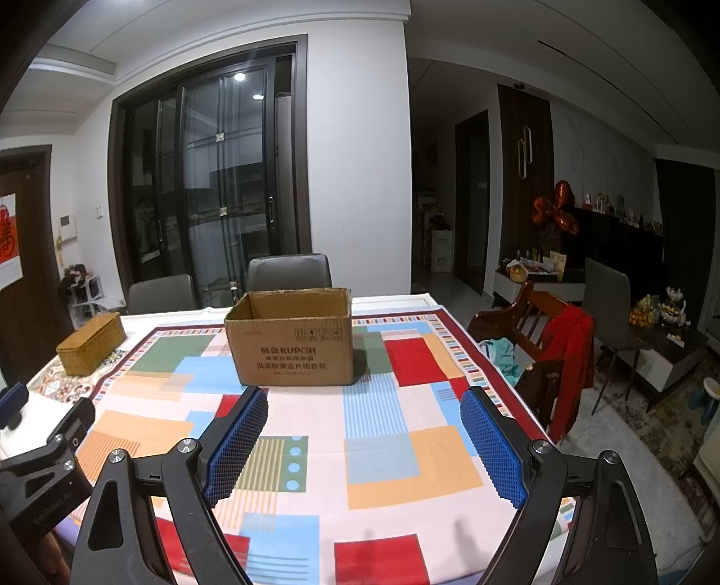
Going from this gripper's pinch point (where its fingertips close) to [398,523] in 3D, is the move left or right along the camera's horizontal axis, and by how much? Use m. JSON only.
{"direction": "right", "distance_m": 0.041}

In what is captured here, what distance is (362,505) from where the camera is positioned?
29.4 cm

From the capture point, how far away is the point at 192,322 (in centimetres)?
81.6

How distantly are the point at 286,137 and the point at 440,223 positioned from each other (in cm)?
272.1

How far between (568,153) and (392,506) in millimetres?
3386

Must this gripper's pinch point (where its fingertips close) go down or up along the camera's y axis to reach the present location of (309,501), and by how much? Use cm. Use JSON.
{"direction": "down", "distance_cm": 21.5}

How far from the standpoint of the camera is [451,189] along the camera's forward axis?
3387 mm

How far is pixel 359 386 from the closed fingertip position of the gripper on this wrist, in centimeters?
41.0

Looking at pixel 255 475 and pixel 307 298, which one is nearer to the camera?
pixel 255 475

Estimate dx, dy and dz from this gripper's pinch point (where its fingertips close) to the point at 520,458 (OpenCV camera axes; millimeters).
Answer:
(47, 9, -63)

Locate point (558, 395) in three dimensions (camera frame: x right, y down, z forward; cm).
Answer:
(55.5, 24.5, 62.4)

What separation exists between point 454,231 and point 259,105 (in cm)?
294.1

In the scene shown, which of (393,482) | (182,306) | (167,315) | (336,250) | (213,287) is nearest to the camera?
(393,482)

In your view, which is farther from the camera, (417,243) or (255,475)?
(417,243)

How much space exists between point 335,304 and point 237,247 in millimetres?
1383

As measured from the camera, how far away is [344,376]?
20.25 inches

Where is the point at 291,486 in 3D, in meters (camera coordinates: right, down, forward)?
(-0.100, 0.243, 0.318)

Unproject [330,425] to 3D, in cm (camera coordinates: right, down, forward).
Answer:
(-5.6, 19.2, 43.1)

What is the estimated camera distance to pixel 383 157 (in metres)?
1.43

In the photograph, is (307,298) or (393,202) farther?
(393,202)

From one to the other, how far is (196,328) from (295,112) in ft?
4.31

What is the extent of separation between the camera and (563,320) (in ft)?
2.17

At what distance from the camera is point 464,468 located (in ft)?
1.10

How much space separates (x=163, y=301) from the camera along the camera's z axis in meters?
0.96

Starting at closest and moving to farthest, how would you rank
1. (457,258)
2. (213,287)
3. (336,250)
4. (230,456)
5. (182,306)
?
(230,456)
(182,306)
(336,250)
(213,287)
(457,258)

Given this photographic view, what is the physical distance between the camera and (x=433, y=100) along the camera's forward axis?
2.81 metres

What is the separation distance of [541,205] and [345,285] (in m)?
2.05
